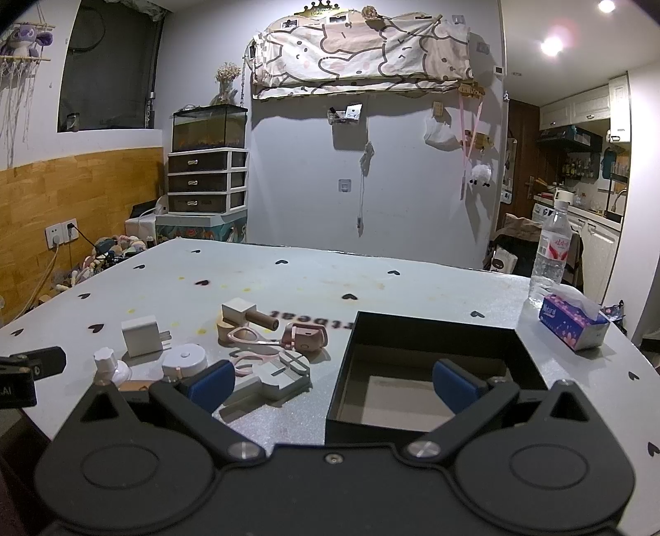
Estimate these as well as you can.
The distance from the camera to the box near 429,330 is thirty-six centimetres.
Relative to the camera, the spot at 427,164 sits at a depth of one hundred nineteen centimetres.
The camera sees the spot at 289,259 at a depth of seventy-three centimetres.
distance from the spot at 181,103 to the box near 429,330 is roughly one hundred sixty-seven centimetres
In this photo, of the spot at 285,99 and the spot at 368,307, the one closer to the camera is the spot at 368,307.
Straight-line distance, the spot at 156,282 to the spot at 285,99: one hundred five centimetres.
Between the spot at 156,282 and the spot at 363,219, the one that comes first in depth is the spot at 156,282.
